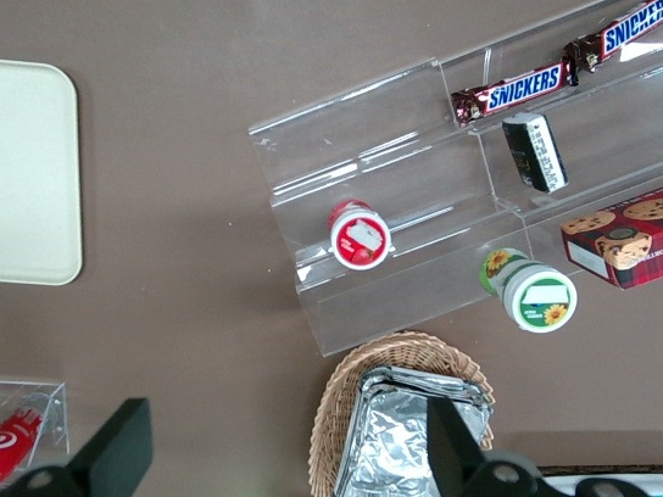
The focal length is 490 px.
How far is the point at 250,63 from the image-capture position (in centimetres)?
54.0

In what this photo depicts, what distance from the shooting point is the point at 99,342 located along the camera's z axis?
0.626 meters

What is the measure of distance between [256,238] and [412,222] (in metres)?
0.192

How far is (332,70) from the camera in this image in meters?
0.543

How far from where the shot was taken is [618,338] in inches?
25.42

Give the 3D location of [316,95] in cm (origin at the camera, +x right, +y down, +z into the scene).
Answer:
(-1.7, -17.5, 54.9)

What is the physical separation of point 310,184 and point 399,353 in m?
0.244

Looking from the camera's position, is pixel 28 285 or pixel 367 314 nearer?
pixel 367 314

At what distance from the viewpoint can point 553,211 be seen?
1.711ft

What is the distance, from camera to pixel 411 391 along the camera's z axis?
0.563 metres

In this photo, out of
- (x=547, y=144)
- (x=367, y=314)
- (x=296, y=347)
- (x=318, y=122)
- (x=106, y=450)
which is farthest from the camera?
(x=296, y=347)

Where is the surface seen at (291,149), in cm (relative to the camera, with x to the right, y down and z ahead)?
(-4.6, -11.7, 56.3)

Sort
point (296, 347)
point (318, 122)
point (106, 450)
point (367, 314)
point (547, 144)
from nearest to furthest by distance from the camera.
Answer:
point (106, 450)
point (547, 144)
point (367, 314)
point (318, 122)
point (296, 347)

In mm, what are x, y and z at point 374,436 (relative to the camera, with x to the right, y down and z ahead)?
(50, 217, 566)

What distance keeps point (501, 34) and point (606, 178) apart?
0.210 m

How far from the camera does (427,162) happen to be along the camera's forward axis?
57.3 centimetres

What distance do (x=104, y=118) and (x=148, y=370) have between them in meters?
0.323

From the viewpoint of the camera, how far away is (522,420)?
2.212 ft

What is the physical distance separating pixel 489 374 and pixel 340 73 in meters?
0.432

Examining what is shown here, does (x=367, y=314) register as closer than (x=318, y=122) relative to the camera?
Yes

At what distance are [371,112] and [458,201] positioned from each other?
15.2cm

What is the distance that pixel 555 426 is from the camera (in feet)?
2.226

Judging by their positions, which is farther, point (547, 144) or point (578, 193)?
point (578, 193)
